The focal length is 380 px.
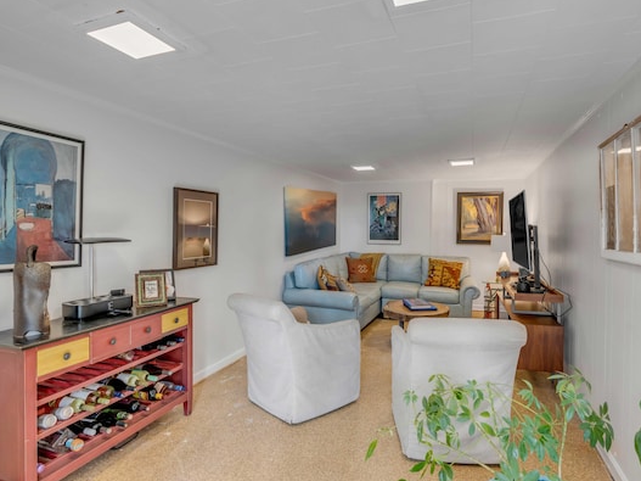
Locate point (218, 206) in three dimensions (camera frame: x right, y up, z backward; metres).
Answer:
(-0.98, 0.33, -3.71)

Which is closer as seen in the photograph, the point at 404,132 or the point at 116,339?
the point at 116,339

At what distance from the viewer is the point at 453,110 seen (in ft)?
8.74

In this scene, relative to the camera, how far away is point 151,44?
5.84ft

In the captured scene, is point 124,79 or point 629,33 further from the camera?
point 124,79

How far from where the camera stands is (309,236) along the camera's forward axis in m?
5.65

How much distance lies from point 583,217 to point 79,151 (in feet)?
11.6

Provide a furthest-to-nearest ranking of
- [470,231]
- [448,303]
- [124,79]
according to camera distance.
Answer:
[470,231], [448,303], [124,79]

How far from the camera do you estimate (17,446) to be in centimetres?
190

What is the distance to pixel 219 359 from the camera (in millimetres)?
3786

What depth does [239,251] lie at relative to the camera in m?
4.05

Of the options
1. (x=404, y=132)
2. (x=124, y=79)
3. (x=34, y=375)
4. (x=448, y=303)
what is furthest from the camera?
(x=448, y=303)

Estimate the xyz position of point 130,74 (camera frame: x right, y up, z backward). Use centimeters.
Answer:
(-105, 92, -213)

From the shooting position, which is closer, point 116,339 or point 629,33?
point 629,33

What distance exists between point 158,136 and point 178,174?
0.34m

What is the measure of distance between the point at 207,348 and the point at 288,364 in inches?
47.9

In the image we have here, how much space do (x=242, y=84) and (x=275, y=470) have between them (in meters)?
2.26

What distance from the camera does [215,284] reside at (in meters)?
3.69

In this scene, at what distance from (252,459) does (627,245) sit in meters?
2.44

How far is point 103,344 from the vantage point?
2224mm

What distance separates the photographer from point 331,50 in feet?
5.92

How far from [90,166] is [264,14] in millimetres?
1723

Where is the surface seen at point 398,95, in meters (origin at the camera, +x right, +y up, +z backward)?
(0.49, 0.92, -2.40)
